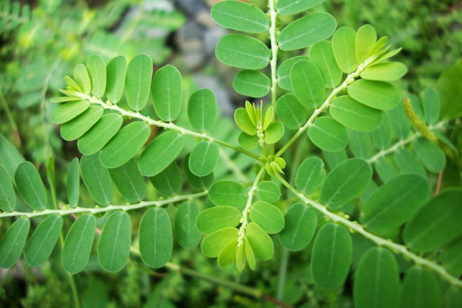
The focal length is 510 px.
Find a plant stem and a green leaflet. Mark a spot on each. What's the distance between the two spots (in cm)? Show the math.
Plant stem: at (164, 124), depth: about 10.4 cm
Green leaflet: at (394, 203), depth: about 9.0 cm
Gap across the image: about 4.5 cm
Depth gap = 10.4 - 9.0 = 1.4 cm
Straight-line distance = sqrt(gap across the image^2 + depth gap^2) = sqrt(4.5^2 + 1.4^2) = 4.7 cm
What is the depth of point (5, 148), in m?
0.127
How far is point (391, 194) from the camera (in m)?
0.090
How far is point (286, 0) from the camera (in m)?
0.108
